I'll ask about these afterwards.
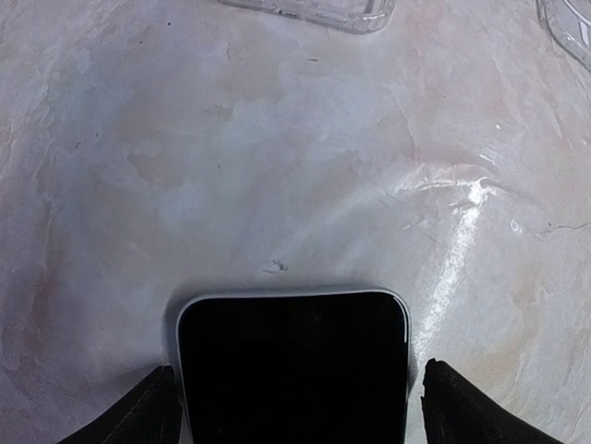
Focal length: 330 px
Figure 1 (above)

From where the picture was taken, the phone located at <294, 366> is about 9.1 centimeters away.
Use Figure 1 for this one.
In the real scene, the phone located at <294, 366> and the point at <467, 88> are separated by 12.2 centimeters, point to point.
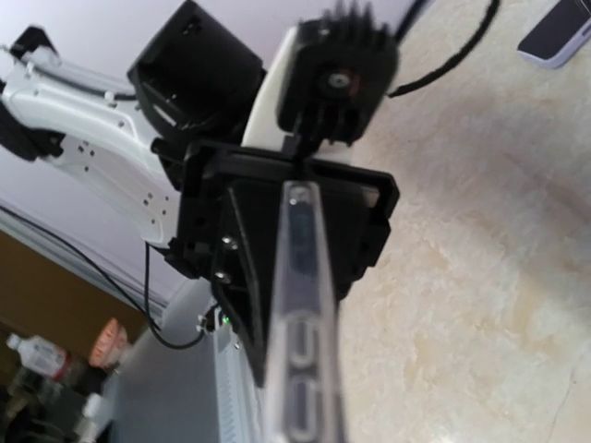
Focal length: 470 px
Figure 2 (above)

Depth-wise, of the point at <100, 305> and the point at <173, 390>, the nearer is the point at <173, 390>.
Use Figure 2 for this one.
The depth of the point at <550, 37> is 41.5 centimeters.
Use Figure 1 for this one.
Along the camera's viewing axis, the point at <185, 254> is 10.1 centimeters out.
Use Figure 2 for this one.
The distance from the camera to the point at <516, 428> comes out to 26.0 centimeters.
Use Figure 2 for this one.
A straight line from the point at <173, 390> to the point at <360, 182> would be 57.7 centimeters long.
